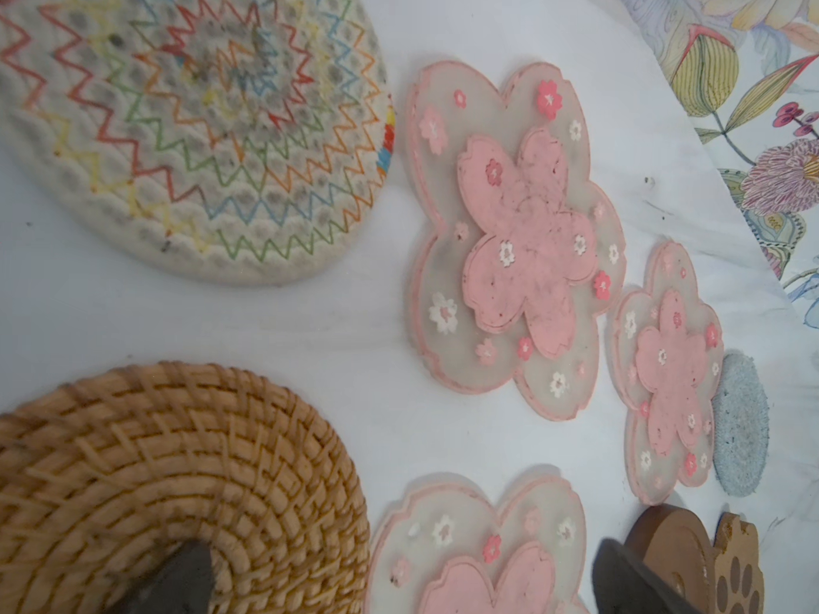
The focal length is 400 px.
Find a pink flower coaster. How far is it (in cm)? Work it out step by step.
Pixel: (519, 264)
Endpoints: (514, 75), (519, 388)
Size in the image = √((519 − 514)² + (388 − 75)²) = 313 px
True size ≈ 12.9 cm
Distance = focal length × true size ÷ size in the image = 400 × 12.9 ÷ 313 = 16.5 cm
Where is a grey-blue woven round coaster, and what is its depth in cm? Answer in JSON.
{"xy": [739, 399], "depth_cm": 31.1}
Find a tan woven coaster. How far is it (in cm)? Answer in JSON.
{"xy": [158, 456], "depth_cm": 9.5}
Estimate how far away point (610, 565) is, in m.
0.09
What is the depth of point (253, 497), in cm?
10.7
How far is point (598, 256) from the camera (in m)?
0.21
